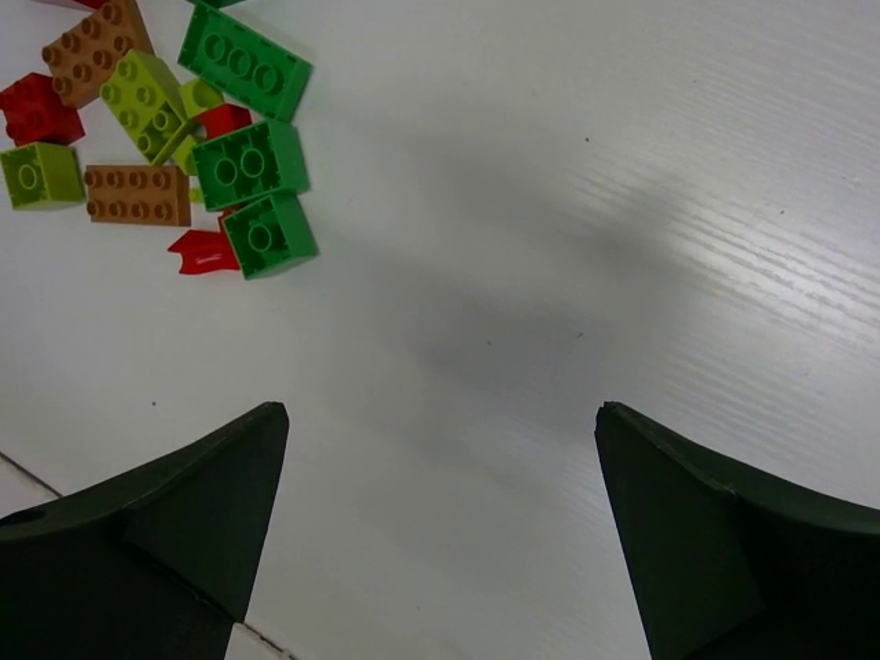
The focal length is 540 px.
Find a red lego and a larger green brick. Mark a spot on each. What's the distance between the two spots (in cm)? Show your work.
Red lego: at (227, 117), depth ≈ 25.5 cm
Larger green brick: at (224, 51), depth ≈ 25.2 cm
Difference in the image plane ≈ 3.0 cm
Depth difference = 25.5 − 25.2 = 0.3 cm
Total distance = √(difference in the image plane² + depth difference²) = √(3.0² + 0.3²) = 3.0 cm
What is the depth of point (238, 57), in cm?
25.5
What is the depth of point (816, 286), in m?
0.20
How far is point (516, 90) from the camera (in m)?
0.23
